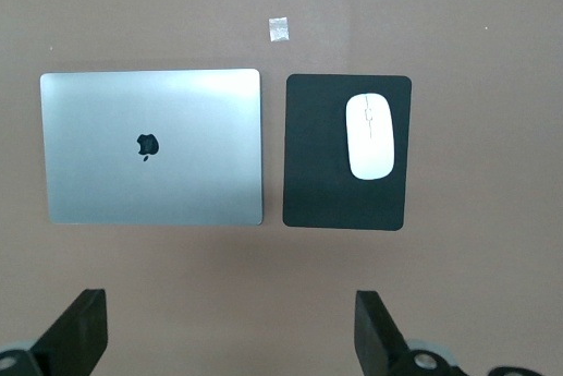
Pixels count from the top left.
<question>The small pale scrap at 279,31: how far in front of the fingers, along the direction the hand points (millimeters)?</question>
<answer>406 millimeters more.</answer>
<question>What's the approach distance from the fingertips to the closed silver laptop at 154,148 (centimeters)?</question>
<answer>41.4 centimeters along the approach axis.</answer>
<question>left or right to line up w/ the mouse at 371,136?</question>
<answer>Hmm, right.</answer>
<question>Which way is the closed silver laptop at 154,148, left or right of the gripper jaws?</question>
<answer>My answer: left.</answer>
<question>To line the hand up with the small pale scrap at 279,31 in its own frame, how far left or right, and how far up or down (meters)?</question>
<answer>You'd move 0.037 meters right and 0.171 meters up.</answer>
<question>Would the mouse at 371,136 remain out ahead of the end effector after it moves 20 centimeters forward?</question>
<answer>Yes.</answer>
